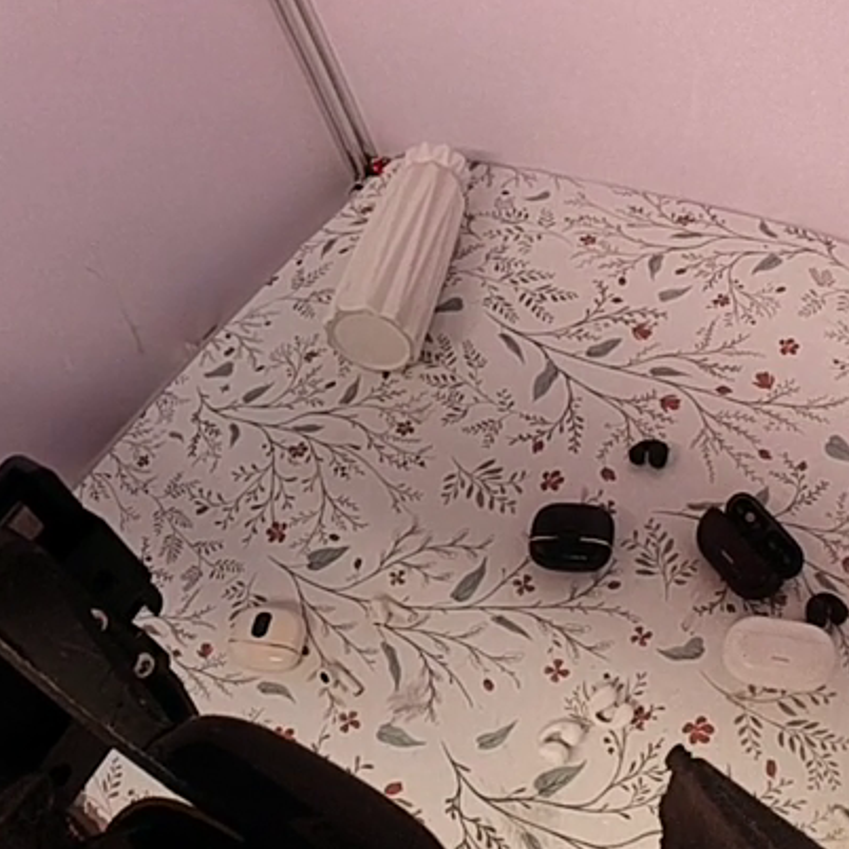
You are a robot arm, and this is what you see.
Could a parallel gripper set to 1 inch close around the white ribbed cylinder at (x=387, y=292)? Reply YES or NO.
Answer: NO
